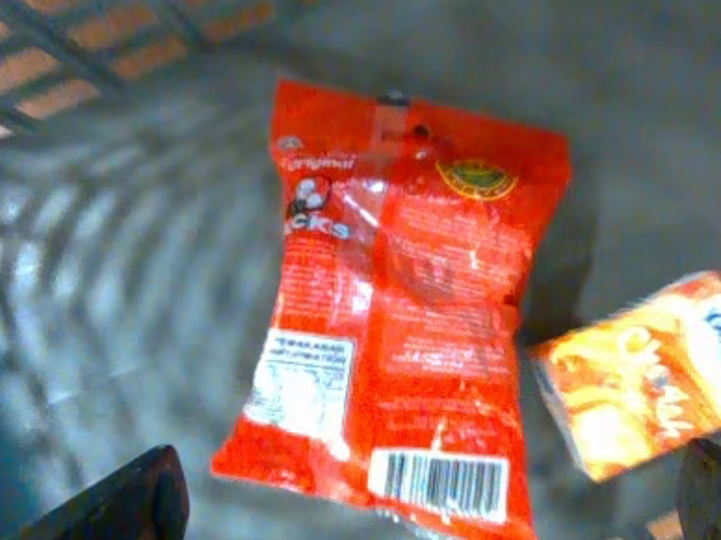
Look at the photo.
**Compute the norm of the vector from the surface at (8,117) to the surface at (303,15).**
About 112 millimetres.

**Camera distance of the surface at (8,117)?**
About 231 millimetres.

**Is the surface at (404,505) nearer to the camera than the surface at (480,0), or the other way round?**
The surface at (404,505).

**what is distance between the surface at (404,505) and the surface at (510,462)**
About 35 millimetres.

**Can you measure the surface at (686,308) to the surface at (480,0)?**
About 144 millimetres.

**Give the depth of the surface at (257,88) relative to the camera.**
About 246 millimetres.

